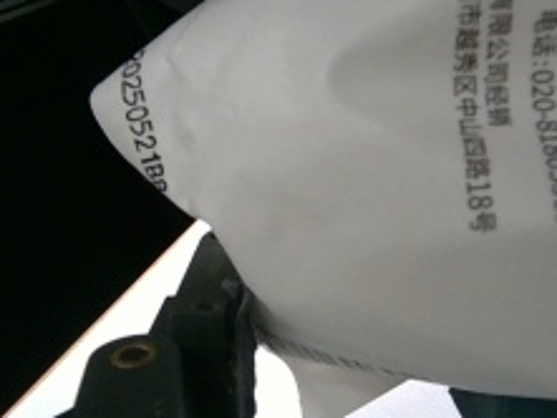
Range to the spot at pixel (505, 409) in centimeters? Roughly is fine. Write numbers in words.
Seven centimetres

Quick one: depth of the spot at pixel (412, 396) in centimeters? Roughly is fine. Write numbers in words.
Twenty-five centimetres

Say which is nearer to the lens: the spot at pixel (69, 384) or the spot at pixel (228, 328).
The spot at pixel (228, 328)

